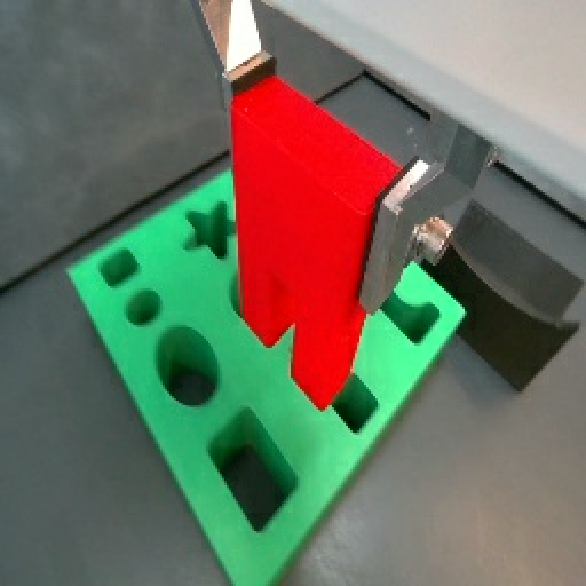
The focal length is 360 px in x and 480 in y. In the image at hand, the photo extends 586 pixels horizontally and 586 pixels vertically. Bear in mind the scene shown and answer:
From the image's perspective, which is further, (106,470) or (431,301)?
(431,301)

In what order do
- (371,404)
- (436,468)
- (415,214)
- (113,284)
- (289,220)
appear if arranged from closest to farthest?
(415,214) < (289,220) < (371,404) < (436,468) < (113,284)

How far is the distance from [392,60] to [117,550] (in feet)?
0.866

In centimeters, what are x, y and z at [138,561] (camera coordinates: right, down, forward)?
(-9.6, 13.0, 23.1)

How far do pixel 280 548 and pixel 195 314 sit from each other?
0.135 m

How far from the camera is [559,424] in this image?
0.992ft

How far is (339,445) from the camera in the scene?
22.8cm

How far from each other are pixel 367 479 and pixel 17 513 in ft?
0.801

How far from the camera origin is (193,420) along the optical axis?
22.9cm

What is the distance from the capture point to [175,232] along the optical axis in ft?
1.016

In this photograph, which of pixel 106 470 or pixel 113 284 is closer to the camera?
pixel 106 470

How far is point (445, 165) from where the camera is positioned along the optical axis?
3.66 inches

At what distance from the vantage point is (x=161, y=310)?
26.8 centimetres

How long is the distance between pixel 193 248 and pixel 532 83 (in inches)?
11.31

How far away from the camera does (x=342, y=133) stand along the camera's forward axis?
0.408ft

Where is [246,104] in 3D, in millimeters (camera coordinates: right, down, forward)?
(-15, -53, 132)

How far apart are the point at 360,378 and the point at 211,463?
0.357 feet

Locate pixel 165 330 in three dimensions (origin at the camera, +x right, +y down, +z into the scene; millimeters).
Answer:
(-87, 19, 261)

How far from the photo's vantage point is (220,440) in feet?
0.771

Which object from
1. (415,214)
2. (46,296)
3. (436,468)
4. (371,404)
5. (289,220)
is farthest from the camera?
(46,296)

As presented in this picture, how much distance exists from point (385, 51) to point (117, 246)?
0.902ft

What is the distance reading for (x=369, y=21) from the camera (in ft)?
0.239

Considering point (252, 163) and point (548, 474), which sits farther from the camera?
point (548, 474)
